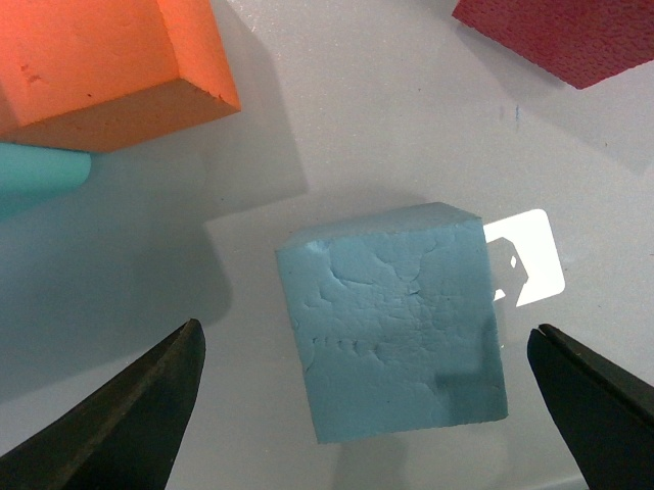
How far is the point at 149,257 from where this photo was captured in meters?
0.177

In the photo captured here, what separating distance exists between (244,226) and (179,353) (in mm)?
92

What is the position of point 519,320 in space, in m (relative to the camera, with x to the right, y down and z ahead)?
(0.081, 0.029, 0.170)

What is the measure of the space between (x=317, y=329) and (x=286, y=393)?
0.270 feet

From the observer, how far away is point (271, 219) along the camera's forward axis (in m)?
0.171

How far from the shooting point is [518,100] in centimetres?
15.9

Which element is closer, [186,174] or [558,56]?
[558,56]

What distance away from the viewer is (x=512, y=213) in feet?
0.540

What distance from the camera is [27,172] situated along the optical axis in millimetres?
129

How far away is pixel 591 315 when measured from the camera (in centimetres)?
16.8

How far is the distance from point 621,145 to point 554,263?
0.053 meters

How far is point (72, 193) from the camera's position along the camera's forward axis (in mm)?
175

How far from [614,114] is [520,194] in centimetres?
4.6

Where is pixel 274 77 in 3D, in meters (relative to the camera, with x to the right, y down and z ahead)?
(-0.021, -0.070, 0.164)

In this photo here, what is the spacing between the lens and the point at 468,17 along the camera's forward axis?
0.490ft

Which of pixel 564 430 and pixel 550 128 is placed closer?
pixel 564 430

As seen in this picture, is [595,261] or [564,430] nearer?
[564,430]

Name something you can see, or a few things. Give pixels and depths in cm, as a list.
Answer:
- pale-blue block [392,326]: 11.1 cm
- orange block [101,60]: 11.0 cm
